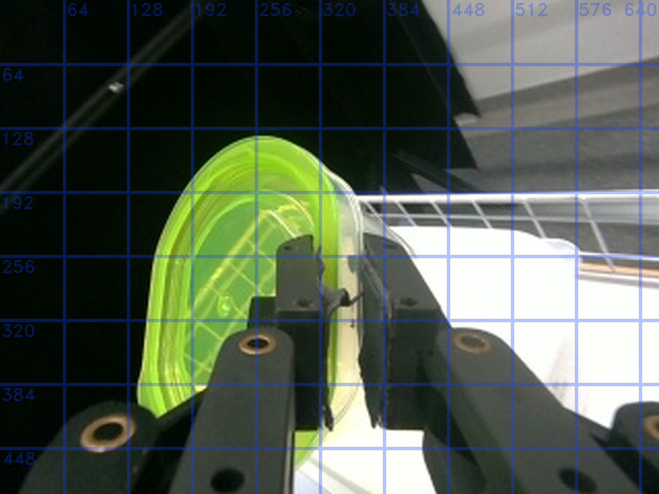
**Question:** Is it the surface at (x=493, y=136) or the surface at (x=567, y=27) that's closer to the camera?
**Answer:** The surface at (x=567, y=27)

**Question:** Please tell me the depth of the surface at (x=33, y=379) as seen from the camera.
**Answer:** About 0.97 m

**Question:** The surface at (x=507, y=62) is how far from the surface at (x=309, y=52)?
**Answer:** About 0.79 m

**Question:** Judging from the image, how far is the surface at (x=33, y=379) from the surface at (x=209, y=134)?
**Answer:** About 0.73 m

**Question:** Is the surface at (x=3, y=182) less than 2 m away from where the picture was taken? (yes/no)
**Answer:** Yes

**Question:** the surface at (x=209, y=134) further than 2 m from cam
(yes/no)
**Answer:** No

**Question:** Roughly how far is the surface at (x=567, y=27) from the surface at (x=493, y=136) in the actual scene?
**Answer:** About 0.42 m

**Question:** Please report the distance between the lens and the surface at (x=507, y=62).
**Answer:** About 1.67 m

